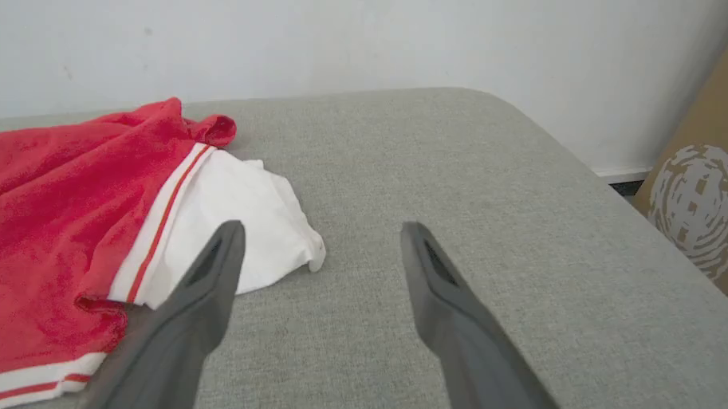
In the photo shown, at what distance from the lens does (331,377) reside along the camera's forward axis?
0.19 meters

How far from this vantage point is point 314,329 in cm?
21.0

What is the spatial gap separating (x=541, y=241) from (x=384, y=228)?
0.11m

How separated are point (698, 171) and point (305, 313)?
792mm

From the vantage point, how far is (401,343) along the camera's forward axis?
0.21 meters

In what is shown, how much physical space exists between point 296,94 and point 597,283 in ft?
1.57

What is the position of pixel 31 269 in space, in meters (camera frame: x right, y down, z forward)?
(-0.196, 0.039, 0.210)

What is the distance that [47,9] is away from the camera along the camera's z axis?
1.506ft

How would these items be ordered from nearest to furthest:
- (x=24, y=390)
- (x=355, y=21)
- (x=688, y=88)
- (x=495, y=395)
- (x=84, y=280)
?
(x=495, y=395) → (x=24, y=390) → (x=84, y=280) → (x=355, y=21) → (x=688, y=88)

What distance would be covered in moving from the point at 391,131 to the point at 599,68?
1.626 ft

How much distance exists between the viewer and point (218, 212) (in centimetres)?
25.2

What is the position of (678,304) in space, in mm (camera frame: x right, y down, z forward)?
(192, 61, 249)

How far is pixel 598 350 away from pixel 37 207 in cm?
34.9

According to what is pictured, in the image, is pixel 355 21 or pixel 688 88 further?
pixel 688 88

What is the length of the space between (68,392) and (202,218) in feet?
0.40

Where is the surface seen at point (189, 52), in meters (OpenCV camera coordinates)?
(-0.244, -0.214, 0.530)

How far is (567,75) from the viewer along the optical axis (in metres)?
0.68

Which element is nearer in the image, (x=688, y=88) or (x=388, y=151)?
(x=388, y=151)

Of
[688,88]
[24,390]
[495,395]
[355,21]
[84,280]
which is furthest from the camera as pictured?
[688,88]

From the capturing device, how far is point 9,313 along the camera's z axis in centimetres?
18.9

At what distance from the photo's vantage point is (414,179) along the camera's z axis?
12.49 inches

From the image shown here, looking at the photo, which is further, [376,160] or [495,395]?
[376,160]

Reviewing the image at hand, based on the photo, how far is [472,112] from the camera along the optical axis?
434 mm
